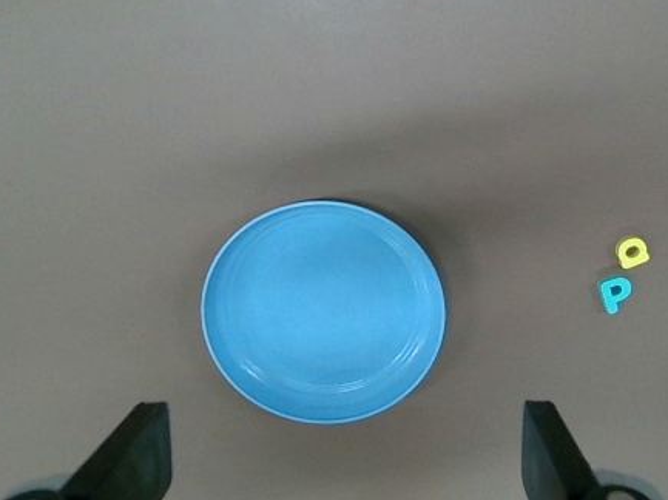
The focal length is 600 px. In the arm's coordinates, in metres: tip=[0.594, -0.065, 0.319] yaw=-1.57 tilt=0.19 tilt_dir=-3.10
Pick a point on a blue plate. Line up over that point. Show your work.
Blue plate: at (324, 310)
Where the gripper would land: (368, 155)
Error right in the image ≈ -0.040 m
Error up in the image ≈ -0.131 m
Image right, in the arm's axes = (cos(yaw), sin(yaw)) = (cos(-1.57), sin(-1.57)) = (0.001, -1.000)
Image up, in the arm's axes = (-sin(yaw), cos(yaw)) = (1.000, 0.001)
Move = error right × image right + error up × image up = -0.040 × (0.001, -1.000) + (-0.131) × (1.000, 0.001) = (-0.131, 0.040) m
Goal = tip + move = (0.594, -0.065) + (-0.131, 0.040) = (0.463, -0.025) m
Length of the move = √((-0.131)² + 0.040²) = 0.137 m
Lined up before moving (within 0.02 m)? 0.137 ≥ 0.02, so no
